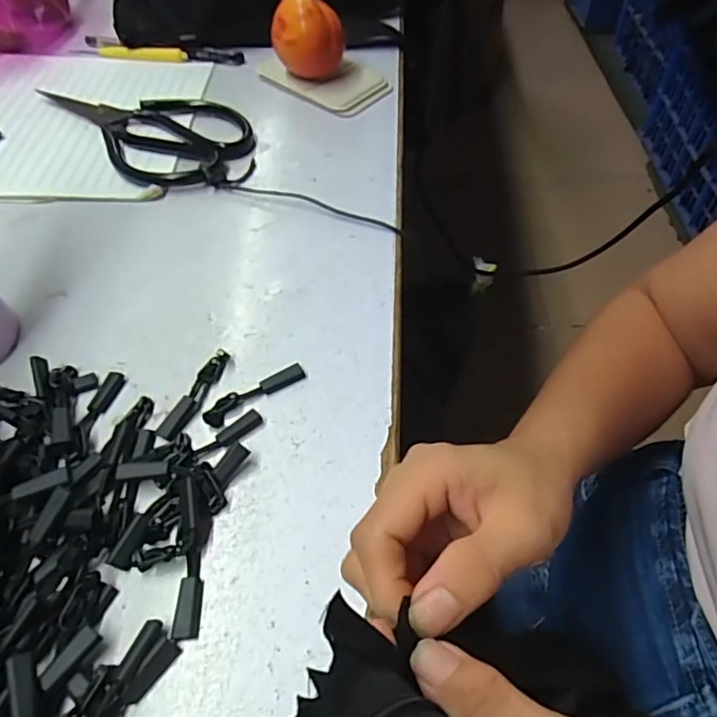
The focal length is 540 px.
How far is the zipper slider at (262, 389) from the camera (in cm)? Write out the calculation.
Opposite edges: (204, 422), (301, 366)
Real size parallel to the image plane ≈ 5.9 cm
Apparent size = √((301 − 204)² + (422 − 366)²) = 112 px
Depth = focal length × real size / apparent size = 540 × 5.9 / 112 = 28.4 cm
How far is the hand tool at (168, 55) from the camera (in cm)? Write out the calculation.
Opposite edges: (70, 51), (243, 57)
Real size parallel to the image plane ≈ 15.2 cm
Apparent size = √((243 − 70)² + (57 − 51)²) = 173 px
Depth = focal length × real size / apparent size = 540 × 15.2 / 173 = 47.4 cm
